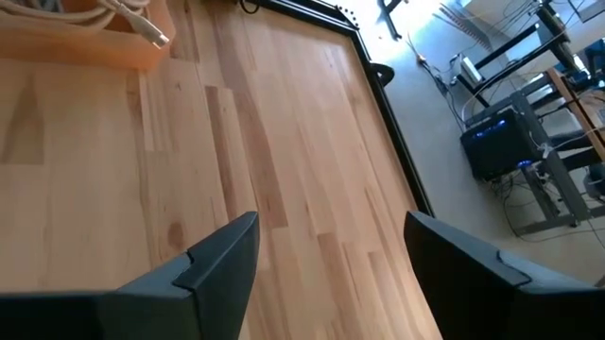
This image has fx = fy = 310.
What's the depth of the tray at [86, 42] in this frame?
335 millimetres
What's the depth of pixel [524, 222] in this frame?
2726 millimetres
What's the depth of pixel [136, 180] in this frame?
351 millimetres
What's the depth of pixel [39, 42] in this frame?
318 millimetres
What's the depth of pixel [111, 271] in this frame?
302 millimetres
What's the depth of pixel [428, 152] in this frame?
2476 millimetres
